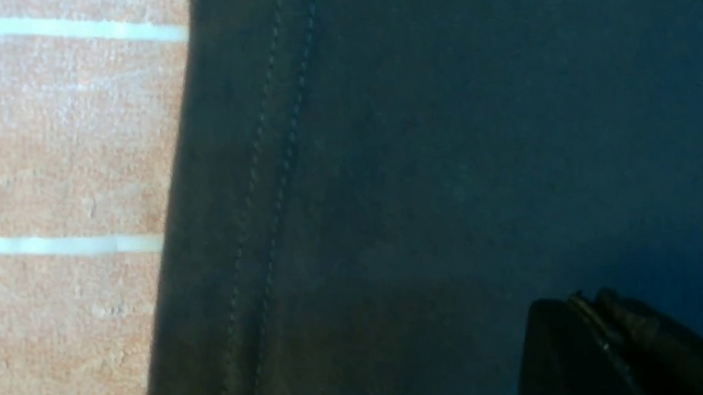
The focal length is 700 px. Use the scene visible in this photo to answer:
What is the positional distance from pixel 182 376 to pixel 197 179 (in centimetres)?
3.9

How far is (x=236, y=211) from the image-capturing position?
5.25 inches

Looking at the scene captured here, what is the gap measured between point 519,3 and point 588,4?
15 mm

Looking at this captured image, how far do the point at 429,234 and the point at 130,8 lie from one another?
0.236 feet

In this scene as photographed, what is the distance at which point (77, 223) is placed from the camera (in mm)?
131

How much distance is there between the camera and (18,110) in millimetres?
124

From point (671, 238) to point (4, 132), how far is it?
0.136m

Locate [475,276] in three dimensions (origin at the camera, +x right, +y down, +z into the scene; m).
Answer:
(0.025, 0.016, 0.145)

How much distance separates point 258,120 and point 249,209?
0.056 ft

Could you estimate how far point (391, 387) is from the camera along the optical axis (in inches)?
5.70

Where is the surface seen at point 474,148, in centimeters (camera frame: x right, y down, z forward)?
(2.4, -1.0, 14.1)

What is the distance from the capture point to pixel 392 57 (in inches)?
5.29

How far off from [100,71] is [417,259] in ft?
0.233

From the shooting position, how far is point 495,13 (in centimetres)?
13.7

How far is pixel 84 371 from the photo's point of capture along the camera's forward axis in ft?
0.448

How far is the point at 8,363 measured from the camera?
0.436ft

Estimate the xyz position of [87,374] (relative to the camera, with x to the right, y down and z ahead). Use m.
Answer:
(-0.052, 0.035, 0.137)

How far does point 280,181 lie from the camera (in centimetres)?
13.3
